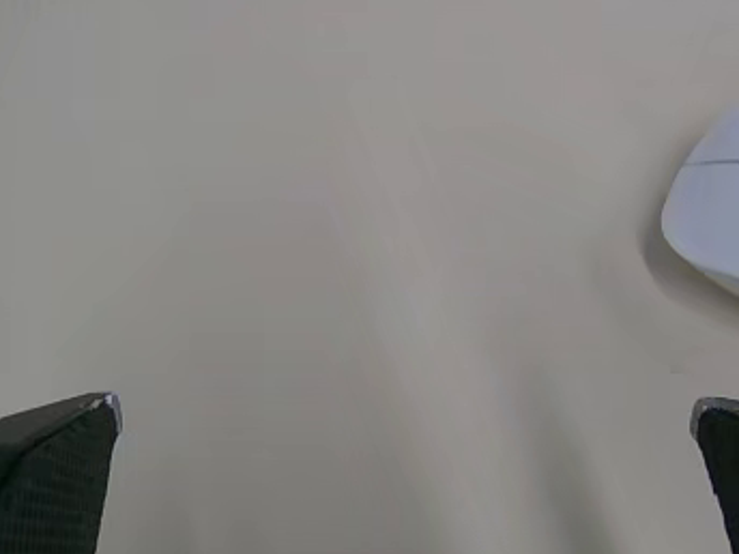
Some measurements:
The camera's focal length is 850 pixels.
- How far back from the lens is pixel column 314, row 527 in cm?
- 16.8 centimetres
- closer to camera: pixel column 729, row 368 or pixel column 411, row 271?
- Pixel column 729, row 368
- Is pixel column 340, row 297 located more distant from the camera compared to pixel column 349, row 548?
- Yes
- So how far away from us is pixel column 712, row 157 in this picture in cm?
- 19.5 centimetres
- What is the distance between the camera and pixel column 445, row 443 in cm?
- 17.3 centimetres
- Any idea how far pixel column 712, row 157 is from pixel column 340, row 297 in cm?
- 8.9 centimetres
